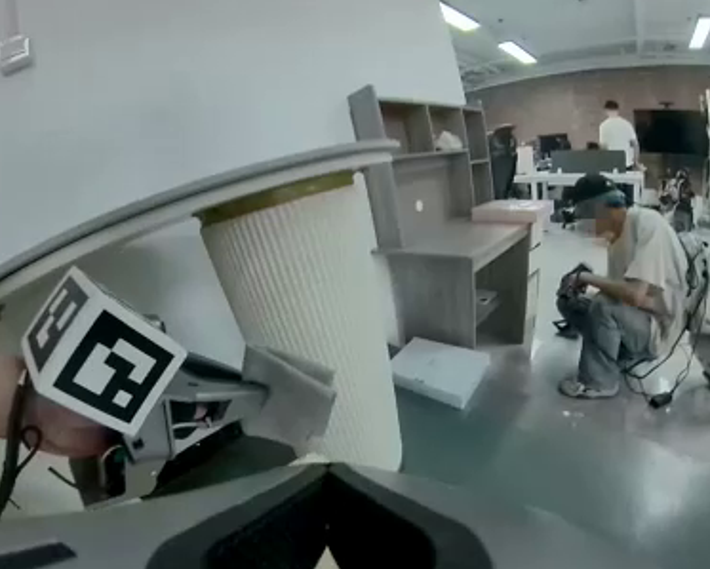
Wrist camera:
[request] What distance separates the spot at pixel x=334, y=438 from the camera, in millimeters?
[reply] 521 mm.
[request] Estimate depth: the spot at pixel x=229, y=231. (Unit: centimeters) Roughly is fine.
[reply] 38 cm.
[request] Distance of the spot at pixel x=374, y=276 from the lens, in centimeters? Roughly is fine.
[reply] 51 cm.
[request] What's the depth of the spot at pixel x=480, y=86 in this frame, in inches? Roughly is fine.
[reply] 164 in.
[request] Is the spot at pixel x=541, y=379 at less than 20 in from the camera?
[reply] No.
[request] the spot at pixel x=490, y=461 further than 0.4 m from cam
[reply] Yes.
